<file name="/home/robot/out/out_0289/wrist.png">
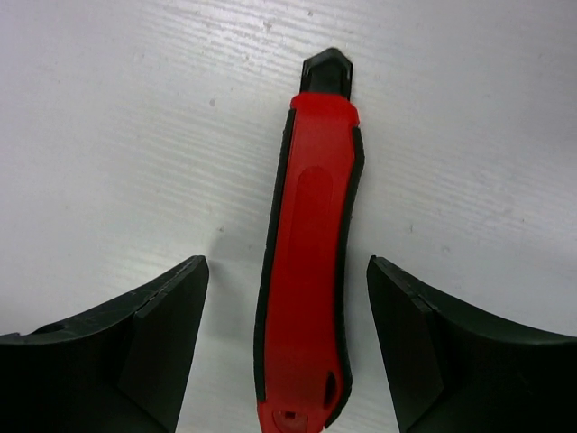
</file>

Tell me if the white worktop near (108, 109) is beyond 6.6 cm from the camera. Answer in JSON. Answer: {"result": true}
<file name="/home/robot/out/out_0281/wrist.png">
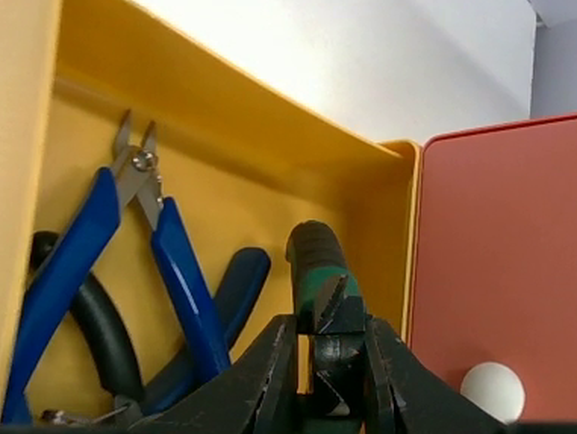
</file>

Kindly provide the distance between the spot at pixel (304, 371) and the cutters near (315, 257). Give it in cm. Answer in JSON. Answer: {"result_cm": 4.0}
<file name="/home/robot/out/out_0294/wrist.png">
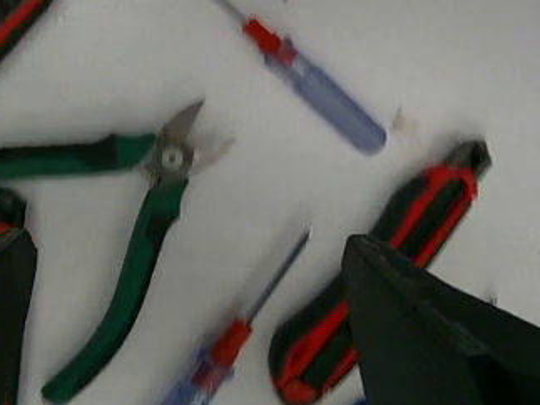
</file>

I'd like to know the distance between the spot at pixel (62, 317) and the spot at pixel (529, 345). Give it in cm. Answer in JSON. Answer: {"result_cm": 25.3}
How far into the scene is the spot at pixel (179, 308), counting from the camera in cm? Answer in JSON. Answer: {"result_cm": 31.4}
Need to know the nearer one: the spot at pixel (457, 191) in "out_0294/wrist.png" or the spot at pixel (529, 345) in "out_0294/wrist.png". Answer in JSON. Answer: {"result": "spot at pixel (529, 345) in \"out_0294/wrist.png\""}
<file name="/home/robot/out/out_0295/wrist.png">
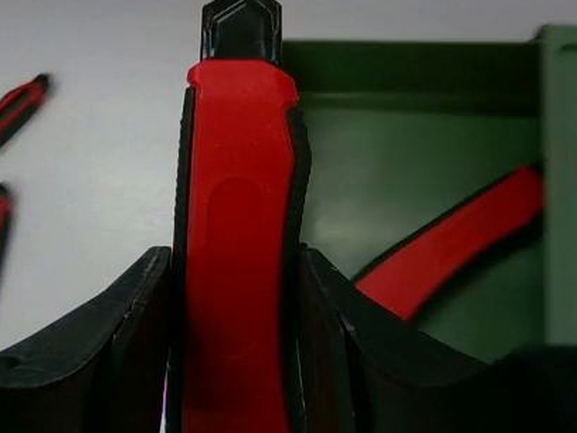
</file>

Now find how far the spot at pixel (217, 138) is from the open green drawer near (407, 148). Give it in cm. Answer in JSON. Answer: {"result_cm": 21.8}
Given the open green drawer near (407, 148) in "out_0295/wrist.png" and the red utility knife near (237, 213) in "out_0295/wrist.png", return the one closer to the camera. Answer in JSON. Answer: {"result": "red utility knife"}
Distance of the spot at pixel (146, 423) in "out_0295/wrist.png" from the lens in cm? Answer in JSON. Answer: {"result_cm": 10.5}
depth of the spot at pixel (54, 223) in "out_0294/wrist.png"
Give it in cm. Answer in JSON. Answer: {"result_cm": 28.8}
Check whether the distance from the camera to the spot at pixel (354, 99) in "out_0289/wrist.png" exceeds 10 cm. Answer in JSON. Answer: {"result": true}
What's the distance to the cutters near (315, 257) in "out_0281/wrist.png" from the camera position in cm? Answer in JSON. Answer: {"result_cm": 16.5}
